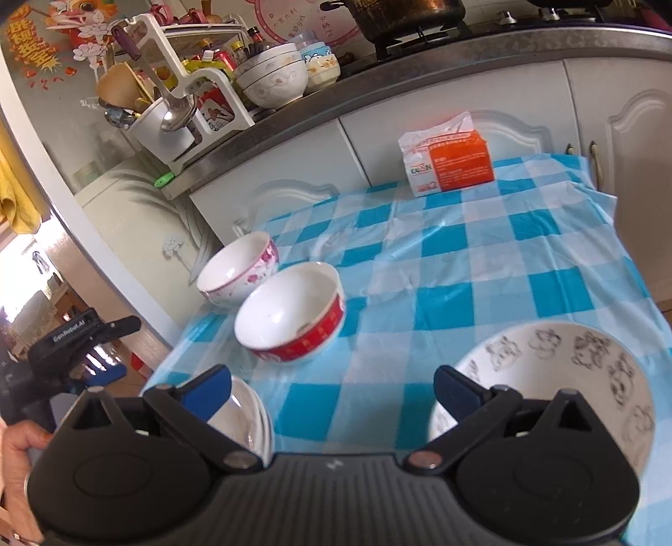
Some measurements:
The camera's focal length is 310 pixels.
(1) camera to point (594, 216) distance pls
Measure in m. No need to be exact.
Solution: 0.25 metres
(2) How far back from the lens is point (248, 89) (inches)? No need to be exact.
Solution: 17 inches
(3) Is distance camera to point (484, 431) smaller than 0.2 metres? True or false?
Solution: true
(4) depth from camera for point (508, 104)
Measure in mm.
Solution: 365 millimetres
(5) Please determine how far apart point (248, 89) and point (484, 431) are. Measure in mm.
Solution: 569 millimetres
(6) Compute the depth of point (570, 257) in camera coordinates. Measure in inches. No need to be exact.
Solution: 9 inches
